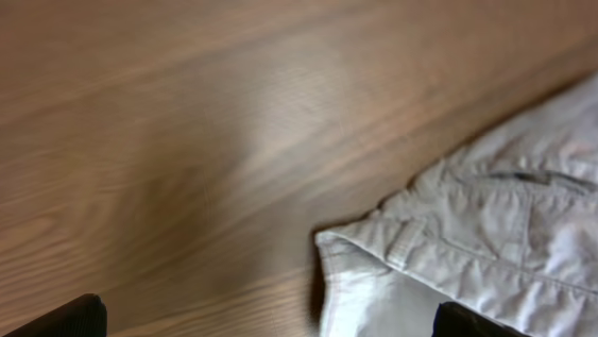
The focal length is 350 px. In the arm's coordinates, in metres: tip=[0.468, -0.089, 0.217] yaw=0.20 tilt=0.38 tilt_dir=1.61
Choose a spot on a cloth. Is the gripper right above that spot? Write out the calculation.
Cloth: at (487, 239)
Spot straight below the gripper: (255, 209)
Offset right in the image: about 0.221 m
Offset up in the image: about -0.028 m
Image right, in the arm's axes = (cos(yaw), sin(yaw)) = (cos(0.20), sin(0.20)) = (0.980, 0.199)
Image up, in the arm's axes = (-sin(yaw), cos(yaw)) = (-0.199, 0.980)
Move = offset right * image right + offset up * image up = 0.221 * (0.980, 0.199) + (-0.028) * (-0.199, 0.980) = (0.222, 0.017) m
Target = tip + move = (0.468, -0.089) + (0.222, 0.017) = (0.690, -0.072) m
Distance to move = sqrt(0.222^2 + 0.017^2) = 0.223 m
Lined up (within 0.02 m)? 0.223 >= 0.02, so no
